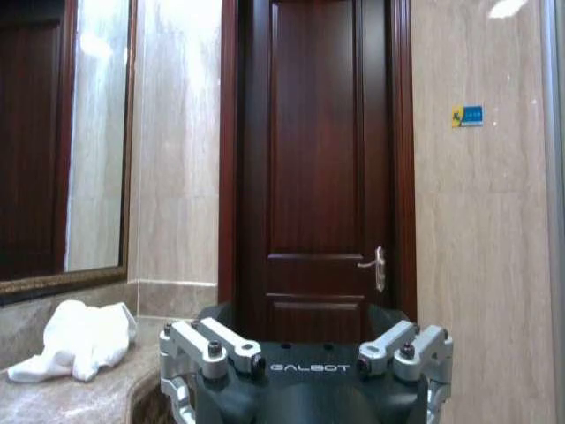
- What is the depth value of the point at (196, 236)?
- The point at (196, 236) sits about 129.8 cm away.
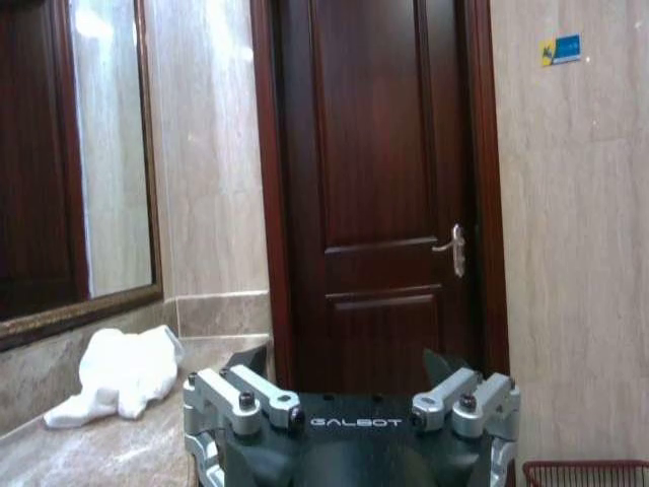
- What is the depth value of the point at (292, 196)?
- The point at (292, 196) sits about 132.9 cm away.
